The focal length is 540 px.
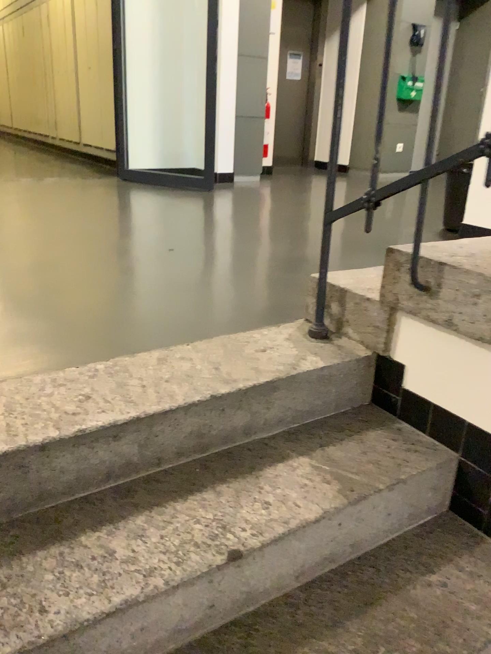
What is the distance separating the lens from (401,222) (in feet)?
10.6

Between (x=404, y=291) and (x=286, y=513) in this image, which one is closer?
(x=286, y=513)

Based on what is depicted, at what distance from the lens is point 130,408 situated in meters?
1.17

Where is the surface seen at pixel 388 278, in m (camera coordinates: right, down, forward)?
(0.38, -0.11, 1.43)

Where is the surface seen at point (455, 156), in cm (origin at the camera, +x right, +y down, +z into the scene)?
(43, -33, 110)

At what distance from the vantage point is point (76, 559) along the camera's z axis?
0.97 metres

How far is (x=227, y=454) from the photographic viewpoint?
130 centimetres

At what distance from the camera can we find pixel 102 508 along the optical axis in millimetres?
1103

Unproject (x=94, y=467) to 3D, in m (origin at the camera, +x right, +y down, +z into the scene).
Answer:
(-0.31, 0.31, 1.14)

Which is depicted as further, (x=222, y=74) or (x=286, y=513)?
(x=222, y=74)

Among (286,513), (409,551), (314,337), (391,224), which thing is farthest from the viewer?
(391,224)

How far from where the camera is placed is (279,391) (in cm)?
137

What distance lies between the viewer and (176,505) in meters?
1.11

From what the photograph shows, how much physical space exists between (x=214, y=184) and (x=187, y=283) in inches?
112

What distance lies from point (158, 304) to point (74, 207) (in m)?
1.96

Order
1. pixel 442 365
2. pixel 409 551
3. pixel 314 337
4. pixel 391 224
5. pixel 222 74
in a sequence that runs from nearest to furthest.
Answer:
pixel 409 551 < pixel 442 365 < pixel 314 337 < pixel 391 224 < pixel 222 74

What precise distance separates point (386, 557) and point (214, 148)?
4.15m

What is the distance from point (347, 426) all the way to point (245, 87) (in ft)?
13.5

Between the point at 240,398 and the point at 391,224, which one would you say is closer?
the point at 240,398

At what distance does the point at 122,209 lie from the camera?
11.3ft

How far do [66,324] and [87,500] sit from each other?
63 centimetres

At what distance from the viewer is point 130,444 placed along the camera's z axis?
117 centimetres

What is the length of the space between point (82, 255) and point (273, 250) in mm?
879
